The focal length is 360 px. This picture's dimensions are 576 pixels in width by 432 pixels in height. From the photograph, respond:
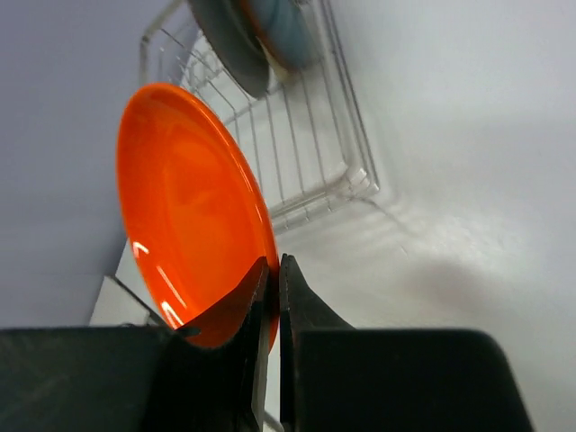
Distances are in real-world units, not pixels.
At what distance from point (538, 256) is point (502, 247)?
0.083ft

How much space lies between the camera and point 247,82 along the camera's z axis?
0.392 m

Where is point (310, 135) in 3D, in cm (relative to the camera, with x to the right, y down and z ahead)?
(2.5, -10.0, 42.8)

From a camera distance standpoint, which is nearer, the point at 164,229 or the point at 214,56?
the point at 164,229

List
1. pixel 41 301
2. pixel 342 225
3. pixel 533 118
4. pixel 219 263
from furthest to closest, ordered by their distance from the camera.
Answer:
pixel 41 301, pixel 342 225, pixel 533 118, pixel 219 263

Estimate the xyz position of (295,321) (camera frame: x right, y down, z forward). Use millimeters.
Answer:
(1, 24, 81)

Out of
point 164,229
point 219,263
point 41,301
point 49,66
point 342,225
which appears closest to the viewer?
point 219,263

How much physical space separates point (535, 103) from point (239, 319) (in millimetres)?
327

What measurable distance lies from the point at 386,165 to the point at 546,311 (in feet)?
0.618

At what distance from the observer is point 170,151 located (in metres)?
0.201

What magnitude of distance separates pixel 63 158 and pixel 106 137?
8.1 centimetres

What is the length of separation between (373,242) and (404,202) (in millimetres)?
50

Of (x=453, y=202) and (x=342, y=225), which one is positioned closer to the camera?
(x=453, y=202)

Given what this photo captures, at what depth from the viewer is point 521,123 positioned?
30.0 cm

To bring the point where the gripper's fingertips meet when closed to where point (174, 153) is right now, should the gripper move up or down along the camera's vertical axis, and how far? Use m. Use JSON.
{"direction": "up", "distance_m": 0.056}

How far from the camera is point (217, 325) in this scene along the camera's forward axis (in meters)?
0.079

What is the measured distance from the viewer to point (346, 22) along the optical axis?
447 mm

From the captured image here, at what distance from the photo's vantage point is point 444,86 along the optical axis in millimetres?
349

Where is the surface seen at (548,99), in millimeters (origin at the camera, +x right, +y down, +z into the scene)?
(214, -98, 291)

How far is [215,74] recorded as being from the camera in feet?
1.957

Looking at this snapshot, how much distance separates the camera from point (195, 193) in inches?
7.91

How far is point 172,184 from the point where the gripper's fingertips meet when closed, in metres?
0.098

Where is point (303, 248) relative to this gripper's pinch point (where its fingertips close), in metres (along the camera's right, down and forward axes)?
(0.021, 0.016, 0.264)

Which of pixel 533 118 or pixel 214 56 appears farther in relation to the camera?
pixel 214 56

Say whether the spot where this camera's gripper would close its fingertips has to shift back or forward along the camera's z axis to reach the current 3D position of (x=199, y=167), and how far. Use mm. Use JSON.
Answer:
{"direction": "forward", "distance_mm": 43}

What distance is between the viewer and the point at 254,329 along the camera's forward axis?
76 millimetres

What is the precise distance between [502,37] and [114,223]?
26.58 inches
